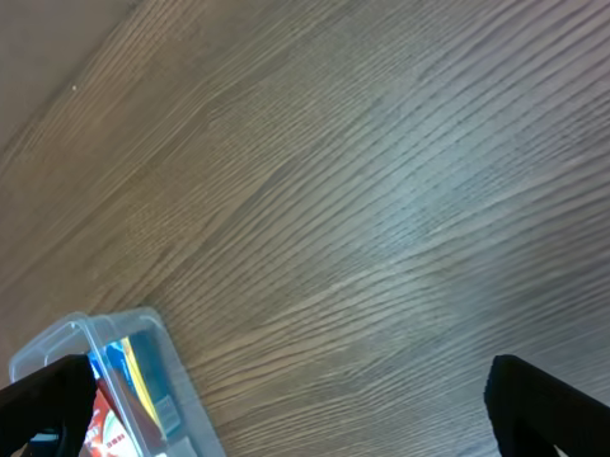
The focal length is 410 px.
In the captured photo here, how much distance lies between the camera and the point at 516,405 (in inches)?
3.31

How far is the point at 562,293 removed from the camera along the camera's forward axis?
0.307m

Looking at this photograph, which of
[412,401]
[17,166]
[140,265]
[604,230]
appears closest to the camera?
[604,230]

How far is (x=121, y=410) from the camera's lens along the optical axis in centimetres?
39.0

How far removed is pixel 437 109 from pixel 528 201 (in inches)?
3.84

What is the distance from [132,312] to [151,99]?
0.233 meters

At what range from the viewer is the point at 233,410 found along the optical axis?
0.419 meters

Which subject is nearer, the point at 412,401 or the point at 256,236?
the point at 412,401

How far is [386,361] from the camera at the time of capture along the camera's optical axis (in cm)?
35.7

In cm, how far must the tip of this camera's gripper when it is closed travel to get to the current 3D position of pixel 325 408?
31.6

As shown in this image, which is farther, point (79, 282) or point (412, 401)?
point (79, 282)

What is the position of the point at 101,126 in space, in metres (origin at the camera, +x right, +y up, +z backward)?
(-0.242, 0.121, -0.474)

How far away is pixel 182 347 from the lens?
1.445ft

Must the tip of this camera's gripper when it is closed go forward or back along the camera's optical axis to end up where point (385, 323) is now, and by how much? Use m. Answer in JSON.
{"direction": "forward", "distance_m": 0.262}

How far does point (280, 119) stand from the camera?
38.6 centimetres

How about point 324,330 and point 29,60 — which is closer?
point 324,330

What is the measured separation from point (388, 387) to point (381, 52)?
28.5cm

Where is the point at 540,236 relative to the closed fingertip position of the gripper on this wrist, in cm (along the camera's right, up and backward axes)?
(17.8, 2.8, -21.6)

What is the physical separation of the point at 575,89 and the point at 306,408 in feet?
1.114

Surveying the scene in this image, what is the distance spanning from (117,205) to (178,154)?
10.4 cm

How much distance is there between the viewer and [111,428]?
0.398 m

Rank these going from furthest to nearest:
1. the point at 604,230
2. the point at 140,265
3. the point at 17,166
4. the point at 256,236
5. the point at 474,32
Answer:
the point at 17,166, the point at 140,265, the point at 256,236, the point at 474,32, the point at 604,230

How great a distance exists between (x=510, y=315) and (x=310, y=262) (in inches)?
6.55

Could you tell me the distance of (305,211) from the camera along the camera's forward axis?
38.0 cm

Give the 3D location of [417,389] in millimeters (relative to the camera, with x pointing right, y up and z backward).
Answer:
(93, -134, -349)

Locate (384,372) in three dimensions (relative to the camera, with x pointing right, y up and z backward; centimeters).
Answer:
(6.8, -12.4, -35.9)

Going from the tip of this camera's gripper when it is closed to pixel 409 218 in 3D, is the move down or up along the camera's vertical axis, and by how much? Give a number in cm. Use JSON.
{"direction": "up", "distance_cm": 4.2}
